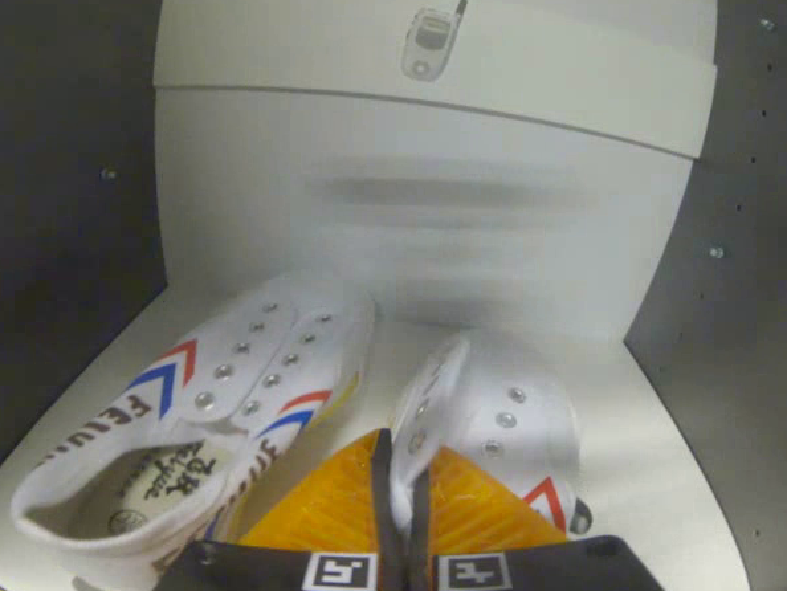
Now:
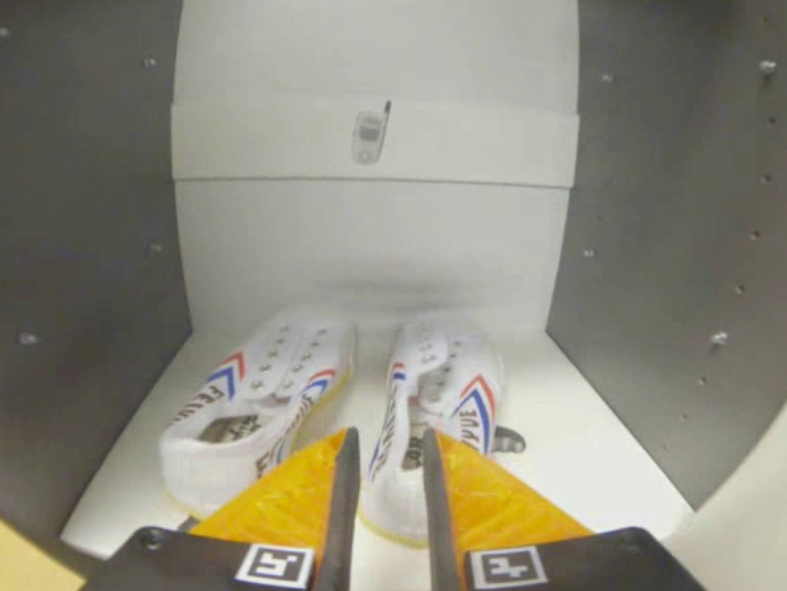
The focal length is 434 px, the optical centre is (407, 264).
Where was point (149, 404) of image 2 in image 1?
[72, 394]
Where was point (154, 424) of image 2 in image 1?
[76, 423]
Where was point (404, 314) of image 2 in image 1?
[446, 298]
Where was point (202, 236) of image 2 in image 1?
[184, 167]
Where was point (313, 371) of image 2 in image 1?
[294, 392]
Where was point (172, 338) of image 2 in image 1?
[134, 296]
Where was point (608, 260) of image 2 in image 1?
[743, 265]
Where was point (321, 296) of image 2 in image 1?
[334, 263]
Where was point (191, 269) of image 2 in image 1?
[168, 211]
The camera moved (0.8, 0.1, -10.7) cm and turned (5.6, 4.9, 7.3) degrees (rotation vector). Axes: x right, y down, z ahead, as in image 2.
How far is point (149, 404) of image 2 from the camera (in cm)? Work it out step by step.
In image 1: (72, 394)
Lens distortion: too large to triangulate
Estimated depth ~ 25.2 cm
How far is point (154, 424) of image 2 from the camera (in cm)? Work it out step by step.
In image 1: (76, 423)
Lens distortion: too large to triangulate
Estimated depth ~ 23.3 cm
